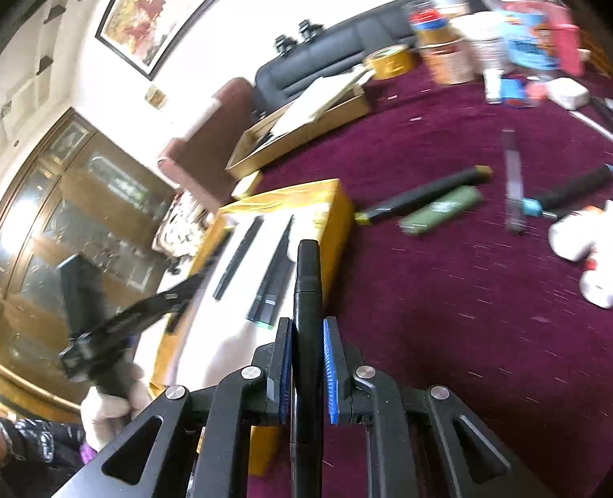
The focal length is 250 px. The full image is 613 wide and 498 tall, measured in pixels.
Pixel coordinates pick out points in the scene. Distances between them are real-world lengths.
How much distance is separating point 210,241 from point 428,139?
0.35m

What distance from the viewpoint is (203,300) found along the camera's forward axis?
35.0 centimetres

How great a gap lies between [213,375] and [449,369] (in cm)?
25.5

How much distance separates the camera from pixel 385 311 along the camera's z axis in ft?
0.63

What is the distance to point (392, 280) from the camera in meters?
0.20

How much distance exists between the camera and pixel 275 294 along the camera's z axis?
0.828 feet

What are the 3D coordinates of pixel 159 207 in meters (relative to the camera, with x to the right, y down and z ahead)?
(-1.958, -0.577, 2.838)

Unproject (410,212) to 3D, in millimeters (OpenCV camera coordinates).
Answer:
(102, -36, 227)

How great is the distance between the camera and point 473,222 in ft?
0.59

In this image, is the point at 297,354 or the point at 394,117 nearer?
the point at 297,354

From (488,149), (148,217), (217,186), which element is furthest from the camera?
(148,217)

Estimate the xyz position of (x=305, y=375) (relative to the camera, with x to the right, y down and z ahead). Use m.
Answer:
(0.000, 0.053, 0.094)

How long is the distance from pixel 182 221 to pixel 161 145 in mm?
1382

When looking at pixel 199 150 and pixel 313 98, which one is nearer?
pixel 313 98

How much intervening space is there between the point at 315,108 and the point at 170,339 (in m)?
0.43

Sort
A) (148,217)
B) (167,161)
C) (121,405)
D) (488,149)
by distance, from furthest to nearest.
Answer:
1. (148,217)
2. (167,161)
3. (488,149)
4. (121,405)

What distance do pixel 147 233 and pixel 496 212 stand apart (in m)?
3.35

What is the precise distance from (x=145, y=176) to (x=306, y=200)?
332.9 cm

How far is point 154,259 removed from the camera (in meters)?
2.73

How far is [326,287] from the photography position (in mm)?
228

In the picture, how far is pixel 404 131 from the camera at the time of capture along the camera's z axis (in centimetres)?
29.5

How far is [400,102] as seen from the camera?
339 millimetres

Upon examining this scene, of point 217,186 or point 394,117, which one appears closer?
point 394,117
